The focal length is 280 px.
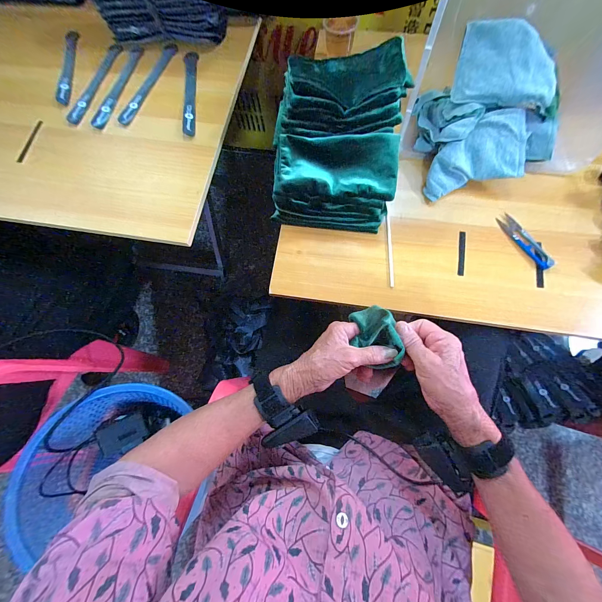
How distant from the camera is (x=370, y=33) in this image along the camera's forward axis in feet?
2.064

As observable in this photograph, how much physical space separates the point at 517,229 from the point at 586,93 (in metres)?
0.232

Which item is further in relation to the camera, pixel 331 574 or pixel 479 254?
pixel 479 254

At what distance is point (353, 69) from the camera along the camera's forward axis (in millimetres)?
410

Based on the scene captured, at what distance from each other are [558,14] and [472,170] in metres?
0.263

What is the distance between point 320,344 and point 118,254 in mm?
848

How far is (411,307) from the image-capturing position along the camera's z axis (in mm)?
408

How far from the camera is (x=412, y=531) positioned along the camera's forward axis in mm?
318

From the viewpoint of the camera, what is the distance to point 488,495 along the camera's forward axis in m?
0.302

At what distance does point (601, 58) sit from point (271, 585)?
2.531 feet

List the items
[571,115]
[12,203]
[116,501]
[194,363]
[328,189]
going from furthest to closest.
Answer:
[194,363] → [12,203] → [571,115] → [328,189] → [116,501]

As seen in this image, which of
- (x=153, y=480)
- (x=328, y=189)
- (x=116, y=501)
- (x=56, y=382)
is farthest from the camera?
(x=56, y=382)

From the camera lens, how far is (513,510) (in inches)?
11.25

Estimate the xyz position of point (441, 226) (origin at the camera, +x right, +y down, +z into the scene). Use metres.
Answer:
(0.225, -0.120, 0.444)

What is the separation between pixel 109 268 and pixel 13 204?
273 mm

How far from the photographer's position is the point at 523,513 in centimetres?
28.1

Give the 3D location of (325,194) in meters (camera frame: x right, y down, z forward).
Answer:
(0.036, -0.158, 0.411)

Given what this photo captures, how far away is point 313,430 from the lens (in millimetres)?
343

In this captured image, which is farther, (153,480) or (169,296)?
(169,296)

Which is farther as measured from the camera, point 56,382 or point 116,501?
point 56,382

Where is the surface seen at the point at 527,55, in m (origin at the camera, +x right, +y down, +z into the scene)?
(0.331, -0.360, 0.404)

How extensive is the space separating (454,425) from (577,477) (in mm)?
796

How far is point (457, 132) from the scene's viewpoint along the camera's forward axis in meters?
0.437
